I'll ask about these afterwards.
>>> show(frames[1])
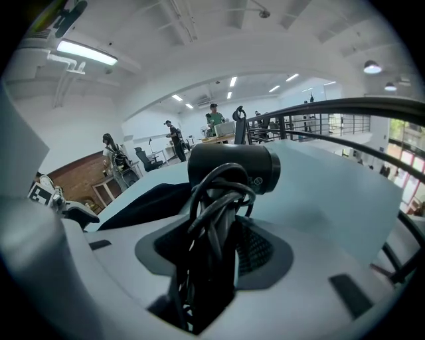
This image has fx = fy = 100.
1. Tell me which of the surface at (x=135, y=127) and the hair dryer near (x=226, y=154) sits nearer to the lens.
hair dryer near (x=226, y=154)
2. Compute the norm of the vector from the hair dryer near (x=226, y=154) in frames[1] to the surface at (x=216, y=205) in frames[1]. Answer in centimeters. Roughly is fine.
6
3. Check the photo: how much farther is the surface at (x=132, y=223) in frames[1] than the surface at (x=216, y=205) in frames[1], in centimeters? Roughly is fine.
14
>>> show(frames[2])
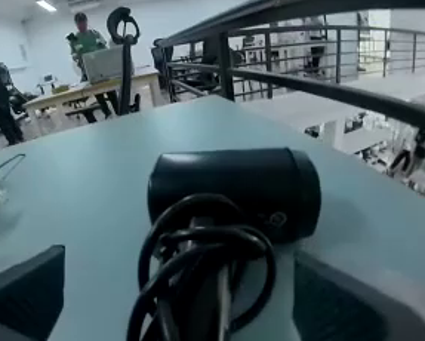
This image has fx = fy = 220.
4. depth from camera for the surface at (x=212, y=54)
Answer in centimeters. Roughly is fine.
258
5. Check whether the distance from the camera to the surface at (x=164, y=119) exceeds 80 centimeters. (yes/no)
No.
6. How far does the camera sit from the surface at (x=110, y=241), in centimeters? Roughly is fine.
18
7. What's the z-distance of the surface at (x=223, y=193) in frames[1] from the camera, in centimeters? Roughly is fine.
9
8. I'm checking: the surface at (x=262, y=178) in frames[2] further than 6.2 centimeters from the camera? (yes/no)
Yes.
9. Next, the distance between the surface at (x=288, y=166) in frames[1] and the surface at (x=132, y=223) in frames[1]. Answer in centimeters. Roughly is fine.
55
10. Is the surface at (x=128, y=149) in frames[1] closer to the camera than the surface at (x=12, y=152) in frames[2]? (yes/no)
No.
